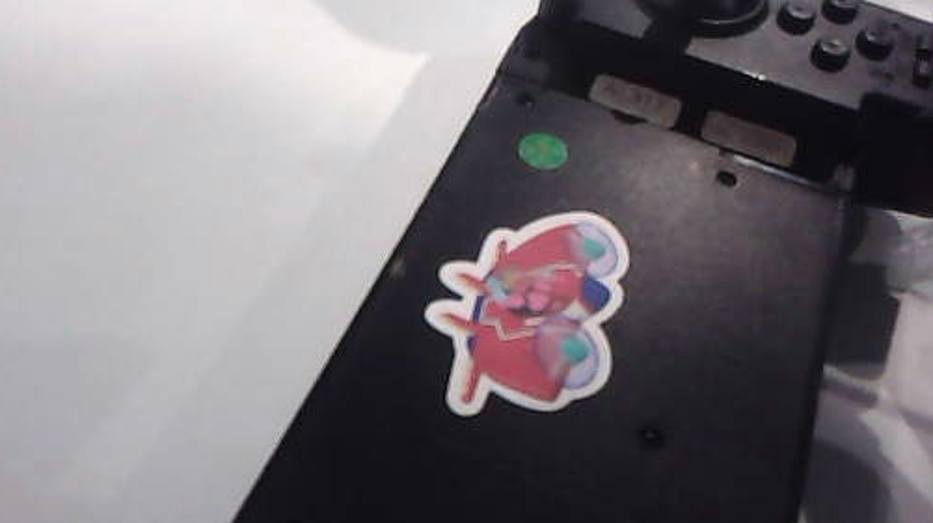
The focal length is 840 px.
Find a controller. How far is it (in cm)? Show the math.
Position in the image: (526, 497)
Edges: (391, 259), (805, 459)
Size in the image = sqrt((805 - 391)^2 + (459 - 259)^2) = 460 px
Actual size ≈ 7.7 cm
Depth = focal length * actual size / size in the image = 840 * 7.7 / 460 = 14.1 cm
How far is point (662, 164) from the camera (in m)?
0.17
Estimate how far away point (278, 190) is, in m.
0.19
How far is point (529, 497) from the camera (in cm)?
12.9
